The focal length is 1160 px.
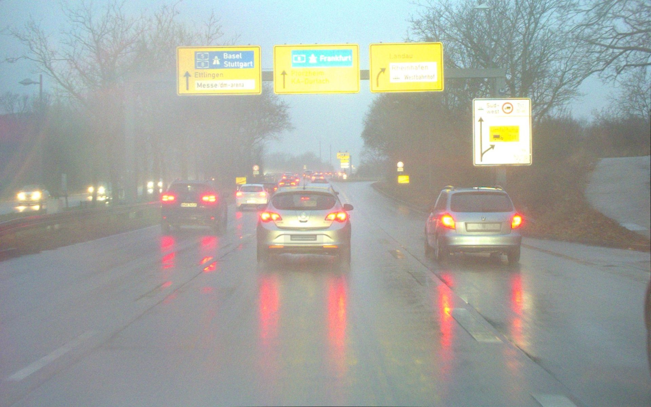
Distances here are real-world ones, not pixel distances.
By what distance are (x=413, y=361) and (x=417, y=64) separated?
39.5 feet

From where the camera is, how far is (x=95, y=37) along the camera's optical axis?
153 ft

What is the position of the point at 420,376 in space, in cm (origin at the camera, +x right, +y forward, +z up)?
(397, 4746, -717)

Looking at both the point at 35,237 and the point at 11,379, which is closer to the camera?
the point at 11,379

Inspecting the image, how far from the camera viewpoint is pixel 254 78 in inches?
1863

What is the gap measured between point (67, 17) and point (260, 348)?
15.3m

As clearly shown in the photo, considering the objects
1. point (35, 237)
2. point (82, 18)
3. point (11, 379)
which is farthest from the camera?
point (82, 18)

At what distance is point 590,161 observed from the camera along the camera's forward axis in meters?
47.0

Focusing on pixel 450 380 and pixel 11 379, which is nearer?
pixel 11 379

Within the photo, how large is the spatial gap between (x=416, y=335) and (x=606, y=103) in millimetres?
12075

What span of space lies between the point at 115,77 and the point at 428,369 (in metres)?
21.7

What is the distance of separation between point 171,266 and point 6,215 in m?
7.10

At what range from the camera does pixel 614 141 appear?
4644cm

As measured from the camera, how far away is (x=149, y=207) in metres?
47.3

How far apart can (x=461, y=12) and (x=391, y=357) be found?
14.2 m

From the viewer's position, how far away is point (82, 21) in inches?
1831

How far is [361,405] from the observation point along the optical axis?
155 feet

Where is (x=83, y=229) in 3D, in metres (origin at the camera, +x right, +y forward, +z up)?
(-7.69, 37.24, -0.95)

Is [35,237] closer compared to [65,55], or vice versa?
[35,237]

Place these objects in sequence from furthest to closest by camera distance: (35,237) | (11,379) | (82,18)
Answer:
(82,18), (35,237), (11,379)

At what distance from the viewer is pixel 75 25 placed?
1823 inches

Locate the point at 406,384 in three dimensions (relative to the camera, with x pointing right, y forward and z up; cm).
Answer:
(337, 4738, -748)

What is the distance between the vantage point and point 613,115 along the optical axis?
153 ft
